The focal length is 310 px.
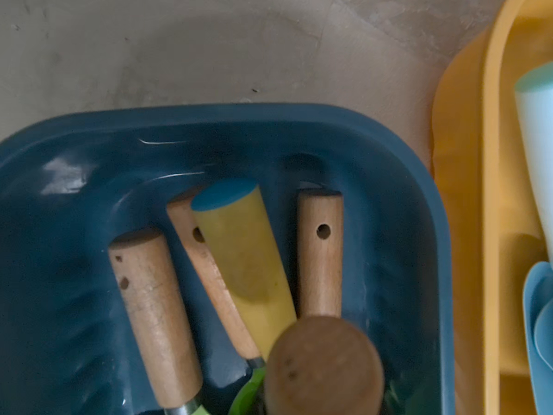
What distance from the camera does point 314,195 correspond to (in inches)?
5.53

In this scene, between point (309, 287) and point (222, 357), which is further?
point (222, 357)

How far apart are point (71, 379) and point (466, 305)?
0.17 meters

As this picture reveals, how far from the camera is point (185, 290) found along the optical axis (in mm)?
167

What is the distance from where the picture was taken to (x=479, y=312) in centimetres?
10.4

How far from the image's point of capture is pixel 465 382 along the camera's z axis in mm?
118

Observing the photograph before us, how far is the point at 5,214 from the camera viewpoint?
11.6 cm

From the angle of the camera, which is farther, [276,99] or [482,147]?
[276,99]

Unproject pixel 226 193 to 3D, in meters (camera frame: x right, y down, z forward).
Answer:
(-0.016, -0.004, 0.113)

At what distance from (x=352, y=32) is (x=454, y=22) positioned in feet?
0.18

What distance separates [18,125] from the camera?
168 millimetres

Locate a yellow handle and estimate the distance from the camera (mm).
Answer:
[245, 258], 116 mm

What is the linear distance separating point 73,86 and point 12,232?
7.6 cm

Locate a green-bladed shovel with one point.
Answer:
(326,374)

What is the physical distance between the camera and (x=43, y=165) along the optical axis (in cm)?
11.5

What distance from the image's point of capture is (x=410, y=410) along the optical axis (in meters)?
0.13

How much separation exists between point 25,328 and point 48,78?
10.6 centimetres

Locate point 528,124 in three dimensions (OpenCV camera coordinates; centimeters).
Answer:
(10.8, -3.3, 11.8)
